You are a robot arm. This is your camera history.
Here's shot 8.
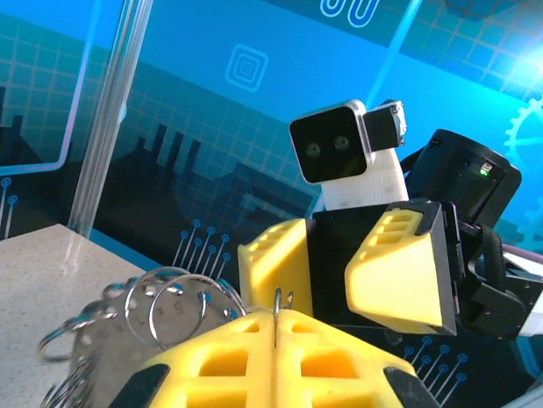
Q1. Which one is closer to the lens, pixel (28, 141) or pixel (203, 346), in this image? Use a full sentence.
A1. Of pixel (28, 141) and pixel (203, 346), the lower depth value goes to pixel (203, 346).

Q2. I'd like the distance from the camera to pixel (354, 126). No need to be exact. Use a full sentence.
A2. The distance between the camera and pixel (354, 126) comes out to 0.19 meters.

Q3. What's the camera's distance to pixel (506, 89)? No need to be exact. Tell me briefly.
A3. The z-distance from the camera to pixel (506, 89) is 0.56 meters.

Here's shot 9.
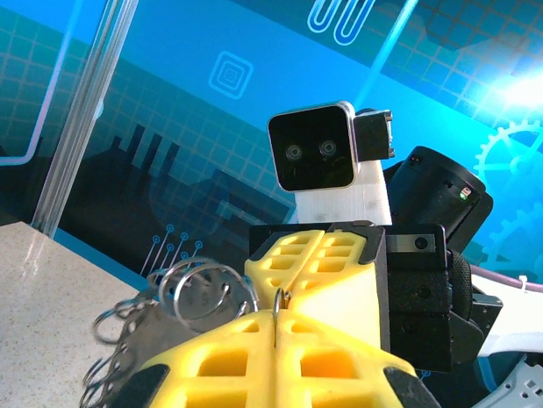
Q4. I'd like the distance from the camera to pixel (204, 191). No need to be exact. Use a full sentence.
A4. In this image, the depth of pixel (204, 191) is roughly 0.71 meters.

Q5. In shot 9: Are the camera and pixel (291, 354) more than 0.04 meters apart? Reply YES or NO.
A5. YES

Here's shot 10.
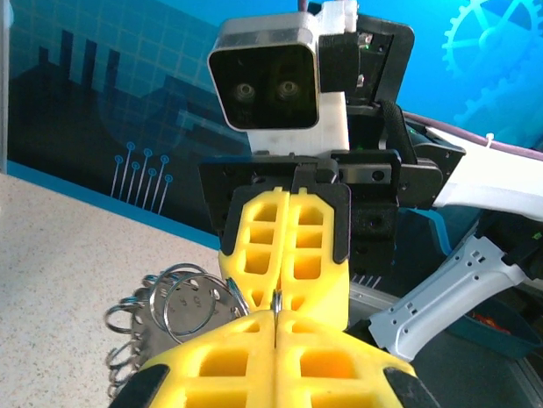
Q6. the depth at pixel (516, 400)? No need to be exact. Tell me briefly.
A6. By my estimate, pixel (516, 400) is 0.70 meters from the camera.

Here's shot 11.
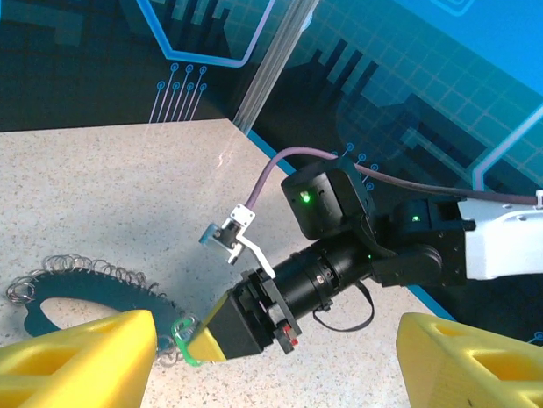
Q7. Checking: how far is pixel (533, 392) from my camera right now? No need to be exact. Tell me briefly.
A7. The range from the camera to pixel (533, 392) is 0.06 meters.

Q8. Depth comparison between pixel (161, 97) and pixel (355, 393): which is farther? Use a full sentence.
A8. Of the two, pixel (161, 97) and pixel (355, 393), the farther is pixel (161, 97).

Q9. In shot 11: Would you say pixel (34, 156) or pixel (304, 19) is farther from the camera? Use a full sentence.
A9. Given pixel (34, 156) and pixel (304, 19), the farther one from the lens is pixel (304, 19).

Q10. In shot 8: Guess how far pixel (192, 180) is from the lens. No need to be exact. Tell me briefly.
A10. The depth at pixel (192, 180) is 0.74 meters.

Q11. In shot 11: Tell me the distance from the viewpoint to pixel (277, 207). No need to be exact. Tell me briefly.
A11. Pixel (277, 207) lies at roughly 0.69 meters from the camera.

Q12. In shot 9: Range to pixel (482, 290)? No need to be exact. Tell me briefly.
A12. The distance between the lens and pixel (482, 290) is 0.29 meters.

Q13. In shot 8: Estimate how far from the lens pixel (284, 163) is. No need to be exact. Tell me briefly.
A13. Looking through the camera, pixel (284, 163) is about 0.68 meters away.

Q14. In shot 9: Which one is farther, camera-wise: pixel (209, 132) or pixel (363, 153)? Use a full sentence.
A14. Between pixel (363, 153) and pixel (209, 132), the one that lies farther from the camera is pixel (209, 132).

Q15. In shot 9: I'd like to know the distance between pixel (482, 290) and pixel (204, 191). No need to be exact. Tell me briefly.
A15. The distance separating pixel (482, 290) and pixel (204, 191) is roughly 0.54 meters.

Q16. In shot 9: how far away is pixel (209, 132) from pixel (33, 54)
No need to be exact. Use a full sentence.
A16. Pixel (209, 132) lies at a distance from pixel (33, 54) of about 0.32 meters.

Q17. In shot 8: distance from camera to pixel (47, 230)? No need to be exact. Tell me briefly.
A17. In camera coordinates, pixel (47, 230) has a depth of 0.73 meters.

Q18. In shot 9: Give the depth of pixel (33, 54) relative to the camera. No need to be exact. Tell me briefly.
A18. The picture puts pixel (33, 54) at a depth of 0.58 meters.

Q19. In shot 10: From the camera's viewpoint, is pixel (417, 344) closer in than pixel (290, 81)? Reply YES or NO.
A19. NO

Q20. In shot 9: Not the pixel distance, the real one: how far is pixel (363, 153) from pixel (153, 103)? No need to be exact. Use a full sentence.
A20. The vector from pixel (363, 153) to pixel (153, 103) has a length of 0.63 meters.

